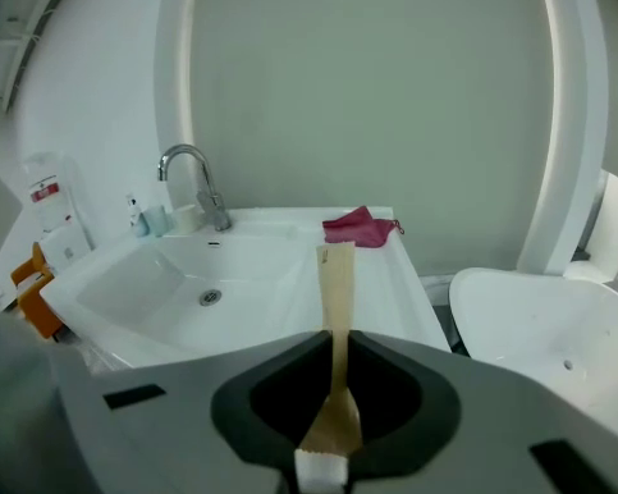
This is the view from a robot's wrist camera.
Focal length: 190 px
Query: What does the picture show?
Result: It shows a gripper holding a wooden utensil near a white sink with a folded pink cloth beside it.
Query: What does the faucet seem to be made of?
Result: Shiny chrome metal
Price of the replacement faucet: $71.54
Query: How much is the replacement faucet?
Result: $71.54
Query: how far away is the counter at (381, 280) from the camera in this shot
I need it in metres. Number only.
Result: 0.327
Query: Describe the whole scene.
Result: A gripper holds a flat wooden utensil in front of a white sink with a curved faucet. A dark pink cloth lies on the sink's surround, and small toiletry-like items sit near the faucet. Another white basin is on the right, and the wall behind is plain grey-green.
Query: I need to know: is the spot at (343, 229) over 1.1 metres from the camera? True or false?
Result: False
